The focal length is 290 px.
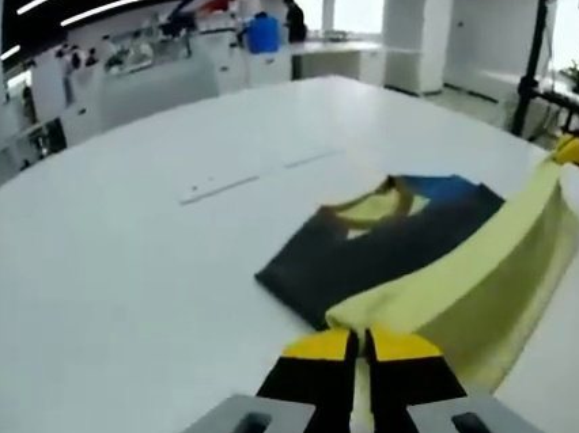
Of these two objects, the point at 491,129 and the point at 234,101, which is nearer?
the point at 491,129

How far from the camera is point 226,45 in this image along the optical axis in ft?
6.511

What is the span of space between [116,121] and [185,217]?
2.349 ft

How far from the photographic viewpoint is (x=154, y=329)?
0.818ft

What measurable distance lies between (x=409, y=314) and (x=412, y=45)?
4.242m

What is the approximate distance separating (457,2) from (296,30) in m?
2.629

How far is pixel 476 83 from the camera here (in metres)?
3.494

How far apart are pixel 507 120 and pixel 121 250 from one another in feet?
7.825

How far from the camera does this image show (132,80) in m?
0.830

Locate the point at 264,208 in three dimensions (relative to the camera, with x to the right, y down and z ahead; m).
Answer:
(-0.034, -0.011, 0.388)

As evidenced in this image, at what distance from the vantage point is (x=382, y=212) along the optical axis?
340 millimetres

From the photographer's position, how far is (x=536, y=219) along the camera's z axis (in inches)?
7.35

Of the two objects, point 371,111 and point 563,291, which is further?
point 371,111

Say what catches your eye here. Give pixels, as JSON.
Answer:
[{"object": "white table", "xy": [89, 281]}]

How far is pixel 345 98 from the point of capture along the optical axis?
79.1 cm

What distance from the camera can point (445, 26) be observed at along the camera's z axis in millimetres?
3062

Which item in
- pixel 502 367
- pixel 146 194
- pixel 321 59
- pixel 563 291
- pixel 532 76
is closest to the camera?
pixel 502 367

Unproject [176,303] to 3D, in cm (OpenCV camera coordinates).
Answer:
(-12.1, 8.7, 27.3)
